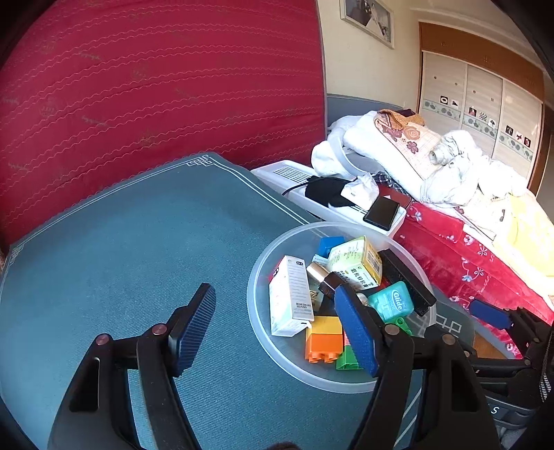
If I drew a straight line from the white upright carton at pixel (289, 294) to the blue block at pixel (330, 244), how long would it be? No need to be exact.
106 millimetres

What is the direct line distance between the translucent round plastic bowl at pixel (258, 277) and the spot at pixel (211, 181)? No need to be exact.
314 millimetres

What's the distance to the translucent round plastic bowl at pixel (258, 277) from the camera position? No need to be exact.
230 millimetres

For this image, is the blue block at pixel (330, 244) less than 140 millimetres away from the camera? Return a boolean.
false

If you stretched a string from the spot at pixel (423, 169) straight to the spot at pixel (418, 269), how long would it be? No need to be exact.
983 millimetres

